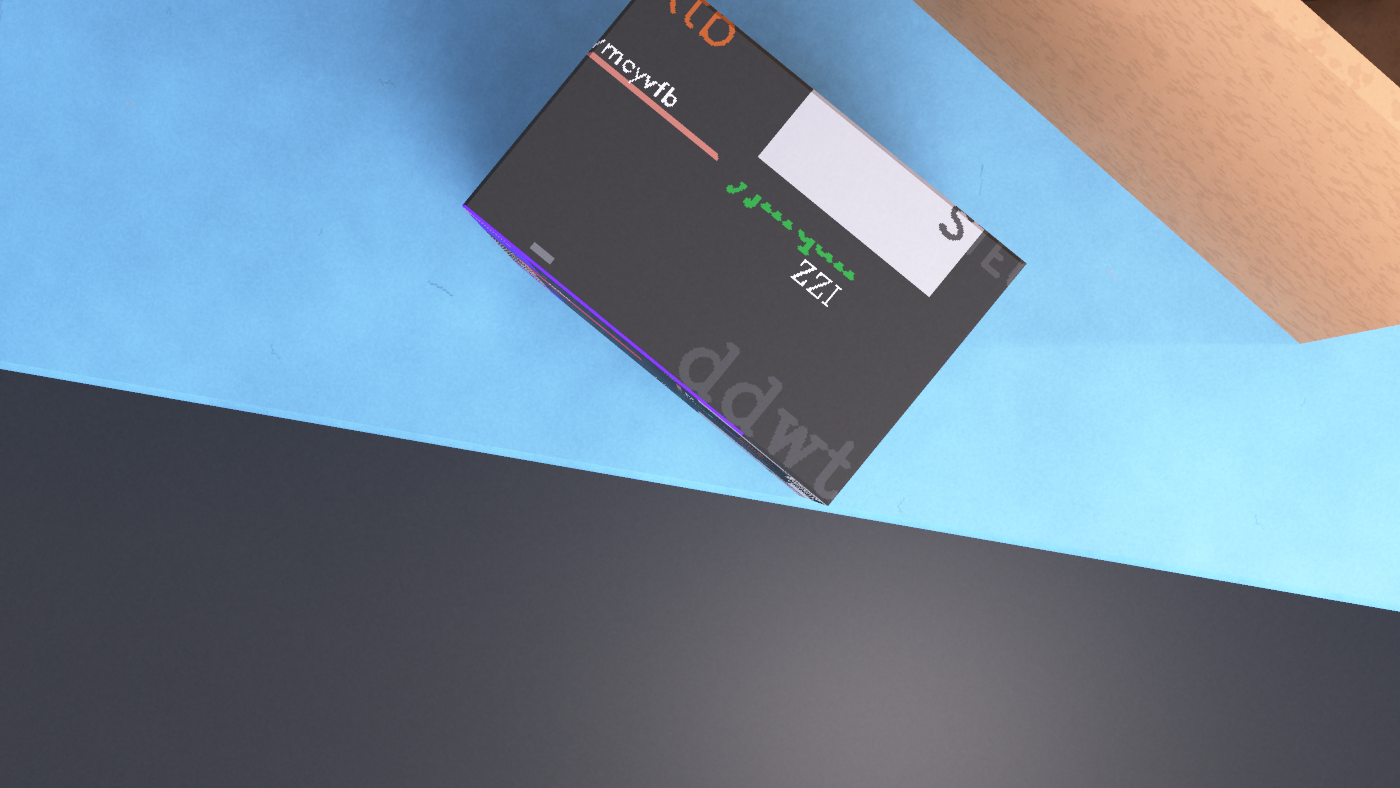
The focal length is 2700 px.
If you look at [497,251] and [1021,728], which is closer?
[497,251]

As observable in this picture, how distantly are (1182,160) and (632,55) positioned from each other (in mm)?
150

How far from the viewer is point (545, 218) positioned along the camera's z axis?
20.93 inches

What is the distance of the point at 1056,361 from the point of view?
2.269 feet

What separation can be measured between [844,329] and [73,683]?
3.108 feet

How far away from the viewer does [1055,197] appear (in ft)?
2.27

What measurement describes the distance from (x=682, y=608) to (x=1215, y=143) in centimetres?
84.1

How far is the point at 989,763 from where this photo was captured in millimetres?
1394

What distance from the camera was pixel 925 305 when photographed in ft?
1.74

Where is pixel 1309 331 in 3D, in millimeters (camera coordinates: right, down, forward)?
(151, -16, 670)

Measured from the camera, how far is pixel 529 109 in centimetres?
69.3

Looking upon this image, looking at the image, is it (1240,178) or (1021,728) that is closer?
(1240,178)

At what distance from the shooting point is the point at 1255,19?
0.48 meters

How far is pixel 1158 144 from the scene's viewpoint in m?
0.62

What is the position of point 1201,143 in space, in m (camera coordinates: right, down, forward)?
(0.110, -0.055, 0.589)

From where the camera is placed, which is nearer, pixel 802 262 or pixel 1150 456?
pixel 802 262

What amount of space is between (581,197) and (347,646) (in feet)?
2.94
